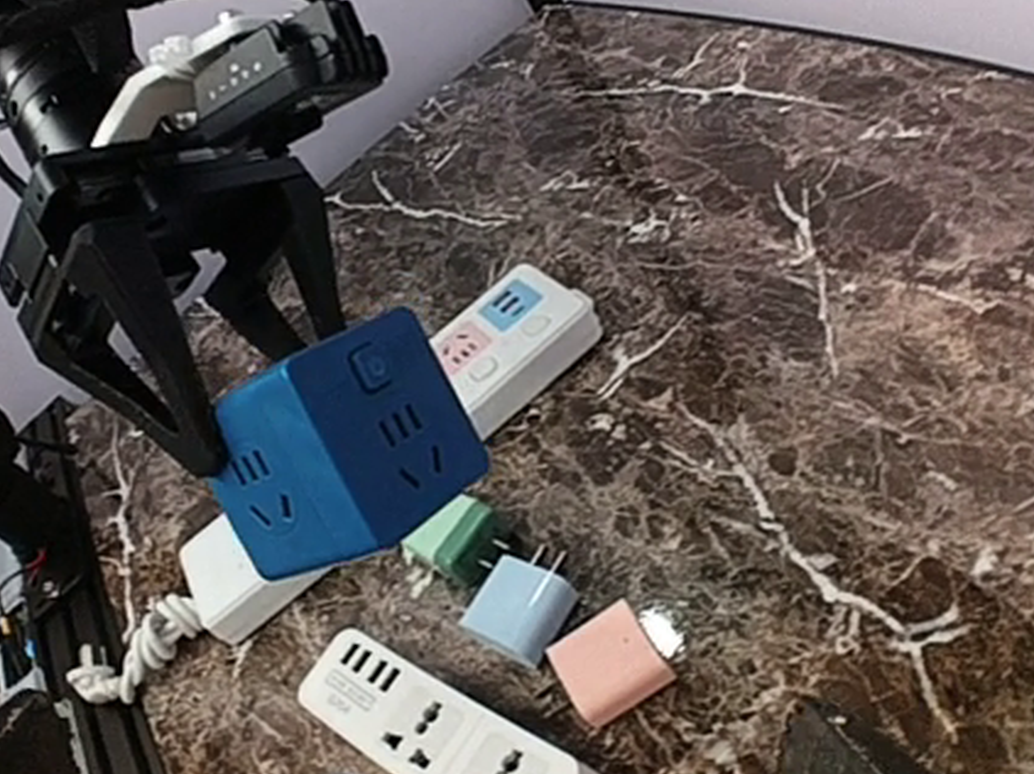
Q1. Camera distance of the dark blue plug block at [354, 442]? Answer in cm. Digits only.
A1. 22.6

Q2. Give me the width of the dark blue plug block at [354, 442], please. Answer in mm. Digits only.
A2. 79

